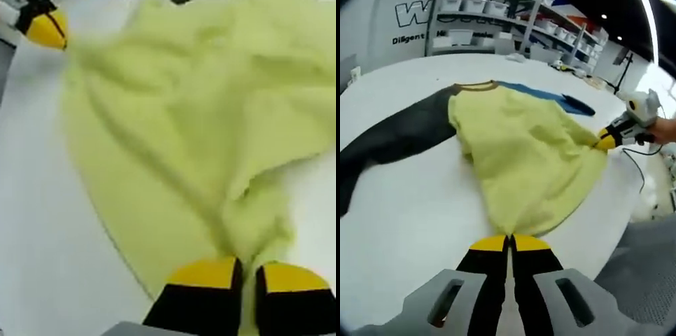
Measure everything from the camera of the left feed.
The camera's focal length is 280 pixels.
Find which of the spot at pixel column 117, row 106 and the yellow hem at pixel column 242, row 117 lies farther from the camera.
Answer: Looks like the spot at pixel column 117, row 106.
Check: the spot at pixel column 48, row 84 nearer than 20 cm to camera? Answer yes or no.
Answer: No.
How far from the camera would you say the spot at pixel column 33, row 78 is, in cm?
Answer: Looks like 32.4 cm.
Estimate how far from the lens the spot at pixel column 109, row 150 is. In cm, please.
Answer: 19.9 cm or so.
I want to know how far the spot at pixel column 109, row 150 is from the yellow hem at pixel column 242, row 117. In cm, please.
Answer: Estimated: 9.5 cm.
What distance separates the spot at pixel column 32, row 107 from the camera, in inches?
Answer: Around 10.9 in.
